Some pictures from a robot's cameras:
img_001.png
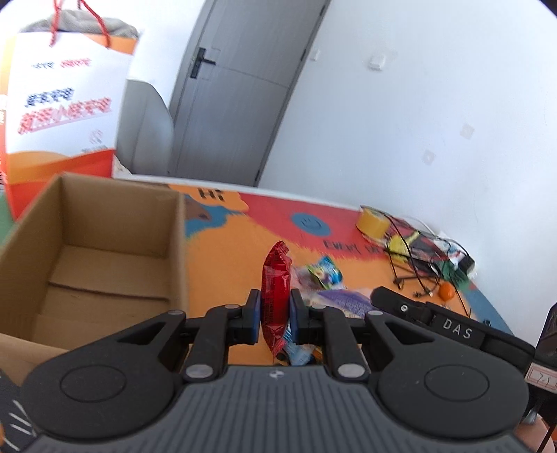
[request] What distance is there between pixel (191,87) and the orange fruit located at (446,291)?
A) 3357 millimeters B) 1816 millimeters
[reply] B
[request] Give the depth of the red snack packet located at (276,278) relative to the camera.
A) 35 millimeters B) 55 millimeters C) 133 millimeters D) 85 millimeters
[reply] C
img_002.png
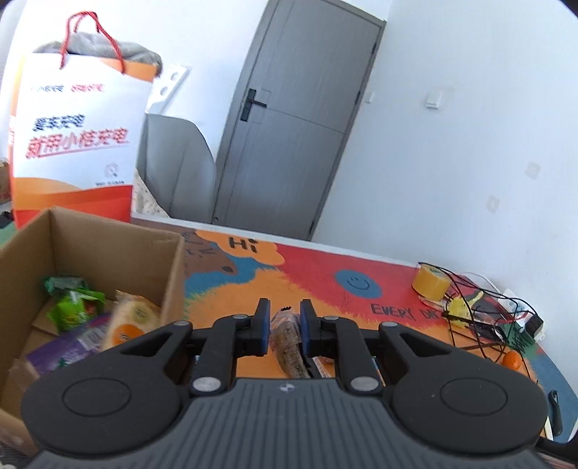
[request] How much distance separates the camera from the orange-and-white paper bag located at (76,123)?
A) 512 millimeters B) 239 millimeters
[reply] B
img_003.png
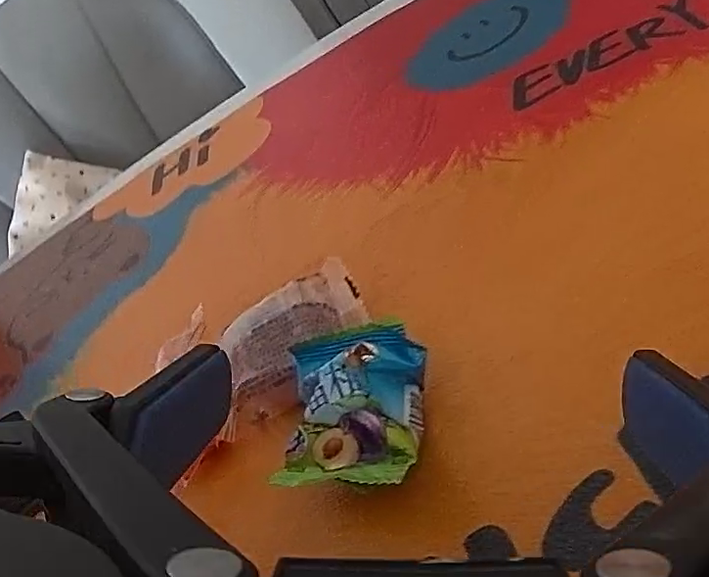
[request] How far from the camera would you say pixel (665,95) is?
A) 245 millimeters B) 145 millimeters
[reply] A
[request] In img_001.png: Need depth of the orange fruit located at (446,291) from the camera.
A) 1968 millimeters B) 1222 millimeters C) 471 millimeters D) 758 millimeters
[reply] C
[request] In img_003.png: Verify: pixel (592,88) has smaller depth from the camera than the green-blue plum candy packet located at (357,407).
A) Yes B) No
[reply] B
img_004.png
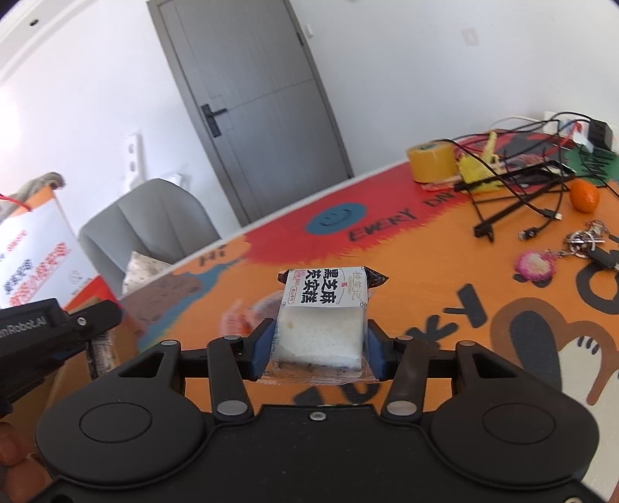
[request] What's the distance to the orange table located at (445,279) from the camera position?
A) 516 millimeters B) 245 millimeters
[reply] B
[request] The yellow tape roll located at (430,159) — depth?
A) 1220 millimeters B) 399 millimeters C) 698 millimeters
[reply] B
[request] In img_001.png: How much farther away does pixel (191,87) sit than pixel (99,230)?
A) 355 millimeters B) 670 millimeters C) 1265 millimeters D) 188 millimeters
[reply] C
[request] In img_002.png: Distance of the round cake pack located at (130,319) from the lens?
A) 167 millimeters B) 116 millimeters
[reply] A
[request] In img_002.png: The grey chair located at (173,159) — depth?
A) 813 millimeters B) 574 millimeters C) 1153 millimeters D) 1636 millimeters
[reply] A
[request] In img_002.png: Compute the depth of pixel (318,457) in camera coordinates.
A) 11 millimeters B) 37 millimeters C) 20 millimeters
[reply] B
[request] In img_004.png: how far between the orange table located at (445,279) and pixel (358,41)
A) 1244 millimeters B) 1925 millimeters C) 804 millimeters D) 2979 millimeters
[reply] A
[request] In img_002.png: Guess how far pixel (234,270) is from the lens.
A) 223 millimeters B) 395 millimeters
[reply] B
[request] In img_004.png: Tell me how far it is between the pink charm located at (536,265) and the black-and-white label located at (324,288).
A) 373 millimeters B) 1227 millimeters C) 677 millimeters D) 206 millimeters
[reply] D
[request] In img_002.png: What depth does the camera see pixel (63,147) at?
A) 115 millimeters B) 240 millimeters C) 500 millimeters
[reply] B
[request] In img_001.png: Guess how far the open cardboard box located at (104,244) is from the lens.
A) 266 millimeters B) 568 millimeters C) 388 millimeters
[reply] A
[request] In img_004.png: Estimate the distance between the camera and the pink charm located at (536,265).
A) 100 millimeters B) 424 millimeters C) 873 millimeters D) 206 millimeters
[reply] D
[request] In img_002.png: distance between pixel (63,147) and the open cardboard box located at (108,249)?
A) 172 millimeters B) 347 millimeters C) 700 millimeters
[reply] A
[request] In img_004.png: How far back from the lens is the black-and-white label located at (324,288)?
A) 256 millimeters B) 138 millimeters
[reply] B
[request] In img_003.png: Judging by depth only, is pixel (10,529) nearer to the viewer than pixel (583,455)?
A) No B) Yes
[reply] B
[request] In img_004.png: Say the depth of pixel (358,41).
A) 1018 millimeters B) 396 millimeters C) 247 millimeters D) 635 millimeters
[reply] A
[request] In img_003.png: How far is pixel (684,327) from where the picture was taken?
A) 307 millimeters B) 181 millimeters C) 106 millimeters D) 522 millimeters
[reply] B
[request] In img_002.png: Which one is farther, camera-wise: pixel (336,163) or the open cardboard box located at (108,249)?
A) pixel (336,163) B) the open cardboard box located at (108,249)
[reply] A
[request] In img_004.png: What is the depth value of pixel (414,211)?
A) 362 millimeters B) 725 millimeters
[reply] A
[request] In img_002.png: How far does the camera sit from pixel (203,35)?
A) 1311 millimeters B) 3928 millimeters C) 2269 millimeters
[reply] A
